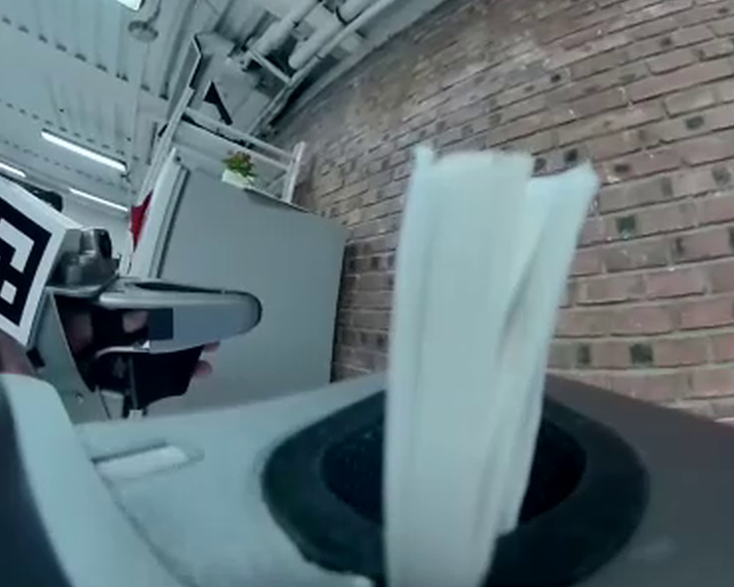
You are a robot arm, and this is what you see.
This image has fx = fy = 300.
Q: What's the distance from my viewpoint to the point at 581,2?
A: 0.431m.
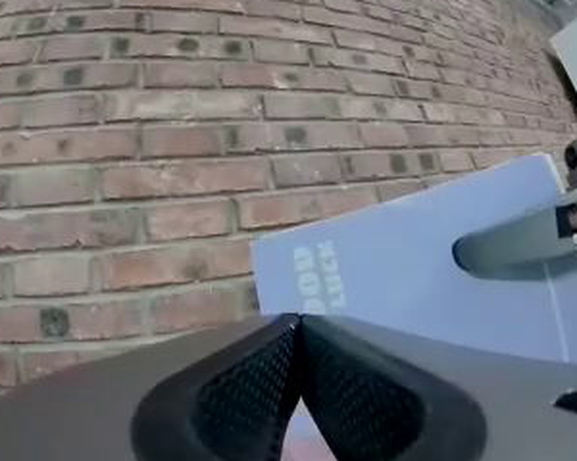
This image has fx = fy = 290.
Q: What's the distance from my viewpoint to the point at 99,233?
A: 0.350m.
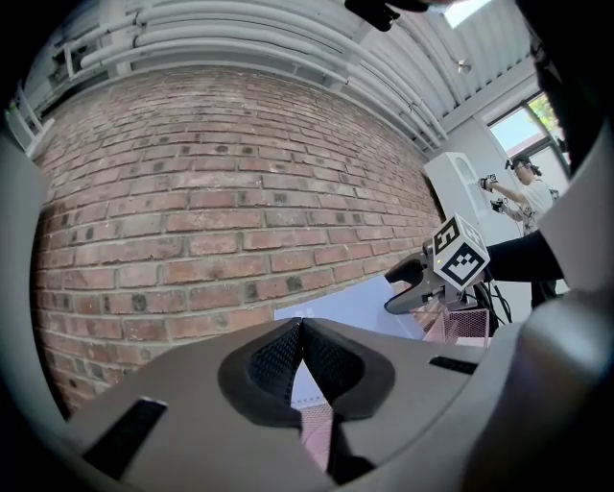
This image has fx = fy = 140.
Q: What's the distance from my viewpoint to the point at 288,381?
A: 0.077m.
